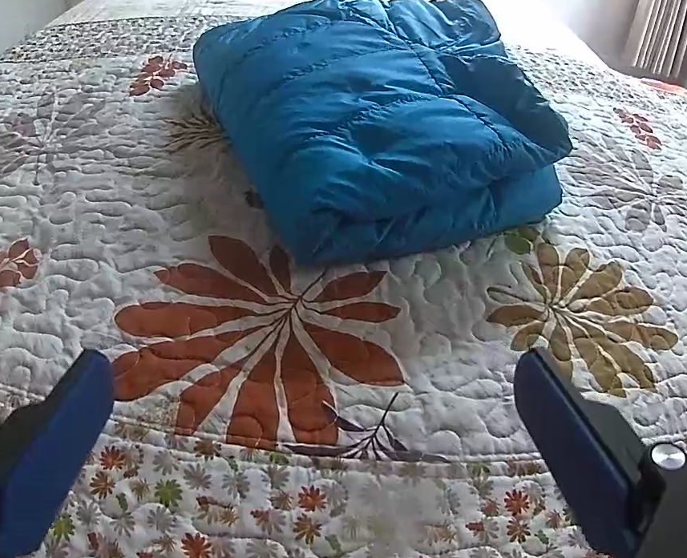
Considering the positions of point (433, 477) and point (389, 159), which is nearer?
point (433, 477)

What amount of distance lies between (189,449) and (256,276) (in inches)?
4.78

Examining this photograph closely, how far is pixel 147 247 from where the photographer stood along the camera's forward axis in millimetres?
314

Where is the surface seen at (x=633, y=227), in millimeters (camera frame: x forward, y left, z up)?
(378, -255, 38)

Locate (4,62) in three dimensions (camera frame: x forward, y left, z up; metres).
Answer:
(0.529, 0.483, 0.295)

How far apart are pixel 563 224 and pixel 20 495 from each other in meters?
0.393

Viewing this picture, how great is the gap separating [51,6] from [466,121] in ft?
5.640

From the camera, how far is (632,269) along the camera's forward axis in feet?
1.125

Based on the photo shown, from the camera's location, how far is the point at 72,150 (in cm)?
38.9

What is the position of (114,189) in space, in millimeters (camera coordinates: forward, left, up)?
(354, 180, 67)

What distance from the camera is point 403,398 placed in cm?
25.4

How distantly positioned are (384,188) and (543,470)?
0.595 feet

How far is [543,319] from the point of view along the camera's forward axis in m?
0.300

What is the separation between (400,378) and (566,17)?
2.189 meters

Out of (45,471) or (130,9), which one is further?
(130,9)

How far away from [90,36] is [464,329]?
0.657 metres

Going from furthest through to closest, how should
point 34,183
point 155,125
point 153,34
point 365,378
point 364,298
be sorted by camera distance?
point 153,34, point 155,125, point 34,183, point 364,298, point 365,378

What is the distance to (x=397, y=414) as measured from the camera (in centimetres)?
24.7

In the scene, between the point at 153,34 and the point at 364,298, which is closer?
the point at 364,298

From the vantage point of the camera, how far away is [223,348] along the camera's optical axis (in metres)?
0.266

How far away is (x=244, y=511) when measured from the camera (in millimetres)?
206

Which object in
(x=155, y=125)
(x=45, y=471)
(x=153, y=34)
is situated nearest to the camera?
(x=45, y=471)

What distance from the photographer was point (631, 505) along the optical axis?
0.067m
